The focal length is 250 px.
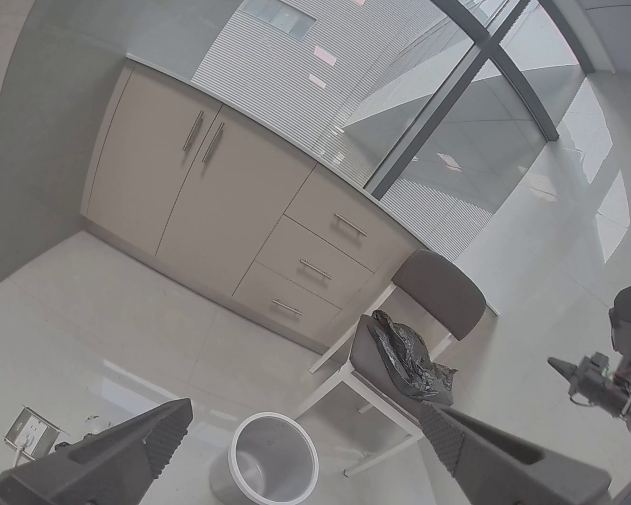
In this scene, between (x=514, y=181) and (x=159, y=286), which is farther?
(x=514, y=181)

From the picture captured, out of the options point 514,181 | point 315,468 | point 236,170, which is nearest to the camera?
point 315,468

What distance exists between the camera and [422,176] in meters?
1.399

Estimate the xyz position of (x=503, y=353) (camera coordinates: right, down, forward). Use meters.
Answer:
(0.970, 0.483, 1.010)

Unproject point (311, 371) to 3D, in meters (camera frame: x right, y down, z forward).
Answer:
(-0.016, 0.569, 1.096)

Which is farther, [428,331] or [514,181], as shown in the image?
[514,181]

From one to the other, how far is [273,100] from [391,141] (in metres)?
0.680

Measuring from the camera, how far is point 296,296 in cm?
104.3

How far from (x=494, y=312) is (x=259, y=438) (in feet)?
4.306

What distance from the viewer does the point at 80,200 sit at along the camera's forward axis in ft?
2.501

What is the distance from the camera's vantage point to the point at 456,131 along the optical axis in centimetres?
130.3

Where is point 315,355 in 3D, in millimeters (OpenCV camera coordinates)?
(4, 543, 1227)

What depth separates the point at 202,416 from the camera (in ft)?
2.025

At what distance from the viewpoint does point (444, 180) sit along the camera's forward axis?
141.7cm

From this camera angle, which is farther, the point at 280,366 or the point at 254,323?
the point at 254,323

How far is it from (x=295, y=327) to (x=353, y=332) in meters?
0.283

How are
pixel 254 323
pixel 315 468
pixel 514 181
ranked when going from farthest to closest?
pixel 514 181 > pixel 254 323 > pixel 315 468

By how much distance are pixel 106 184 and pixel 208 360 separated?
0.804m

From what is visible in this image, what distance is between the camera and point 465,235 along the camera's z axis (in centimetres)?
158.2

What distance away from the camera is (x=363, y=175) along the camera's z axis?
138.7 cm

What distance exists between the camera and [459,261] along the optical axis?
1599 millimetres

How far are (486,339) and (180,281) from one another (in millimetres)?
1605

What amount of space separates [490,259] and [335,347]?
115.3 cm
